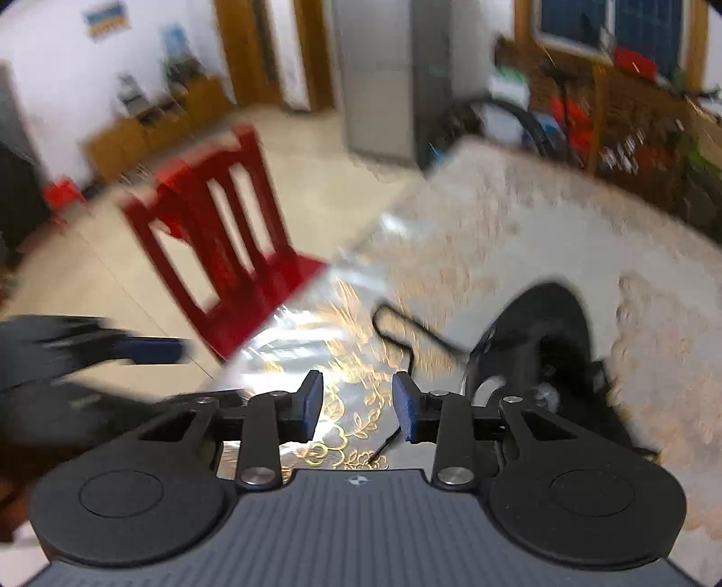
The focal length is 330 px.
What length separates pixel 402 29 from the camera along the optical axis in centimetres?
134.9

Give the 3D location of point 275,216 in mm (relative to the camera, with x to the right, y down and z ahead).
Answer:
(-216, -206, 840)

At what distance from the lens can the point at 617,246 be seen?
0.389 meters

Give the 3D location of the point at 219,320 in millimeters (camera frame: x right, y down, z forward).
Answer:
(-344, 62, 783)

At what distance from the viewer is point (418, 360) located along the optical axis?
31.1cm

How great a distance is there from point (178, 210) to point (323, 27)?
9.004 feet

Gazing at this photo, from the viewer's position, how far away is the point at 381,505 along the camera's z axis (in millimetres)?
50

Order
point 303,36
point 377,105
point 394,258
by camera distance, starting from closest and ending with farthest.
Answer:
1. point 394,258
2. point 377,105
3. point 303,36

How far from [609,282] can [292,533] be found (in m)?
0.456

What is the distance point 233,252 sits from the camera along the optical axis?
2.493 ft

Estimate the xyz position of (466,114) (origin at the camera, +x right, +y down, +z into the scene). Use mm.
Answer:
(558, -933, 1500)

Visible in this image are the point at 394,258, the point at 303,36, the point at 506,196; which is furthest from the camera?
the point at 303,36

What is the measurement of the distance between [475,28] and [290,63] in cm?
172.3

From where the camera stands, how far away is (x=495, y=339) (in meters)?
0.254

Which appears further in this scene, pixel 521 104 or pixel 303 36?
pixel 303 36

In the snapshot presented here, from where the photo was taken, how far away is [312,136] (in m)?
2.498

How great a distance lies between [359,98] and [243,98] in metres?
2.134

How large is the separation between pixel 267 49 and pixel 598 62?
295.4 centimetres

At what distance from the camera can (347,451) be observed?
0.258m

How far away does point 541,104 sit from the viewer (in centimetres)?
157.0

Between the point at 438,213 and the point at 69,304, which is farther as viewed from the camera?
the point at 69,304

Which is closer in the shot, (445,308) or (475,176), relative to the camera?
(445,308)

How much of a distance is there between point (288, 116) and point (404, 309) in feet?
10.552
